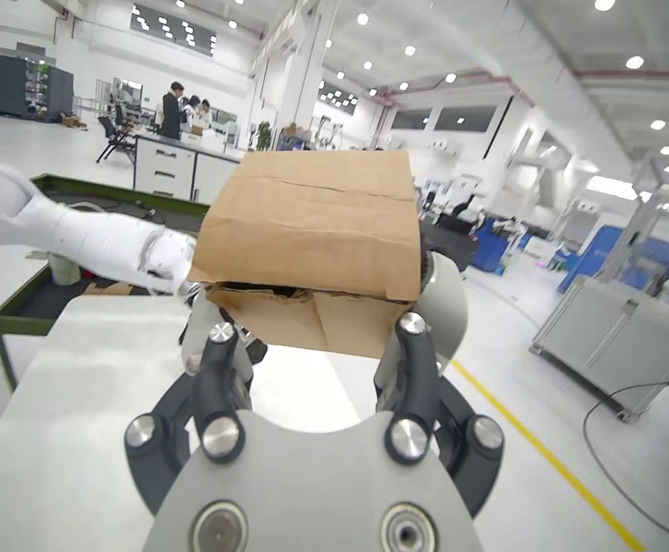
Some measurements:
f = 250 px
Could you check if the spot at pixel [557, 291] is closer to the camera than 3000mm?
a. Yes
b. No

b

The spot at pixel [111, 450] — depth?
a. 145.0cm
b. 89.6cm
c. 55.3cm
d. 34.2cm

d

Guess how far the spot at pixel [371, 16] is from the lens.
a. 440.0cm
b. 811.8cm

a

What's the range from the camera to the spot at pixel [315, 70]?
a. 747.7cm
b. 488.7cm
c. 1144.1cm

b

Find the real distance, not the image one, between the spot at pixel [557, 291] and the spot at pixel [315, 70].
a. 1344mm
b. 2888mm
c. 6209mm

c

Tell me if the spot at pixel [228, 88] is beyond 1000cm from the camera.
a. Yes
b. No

b

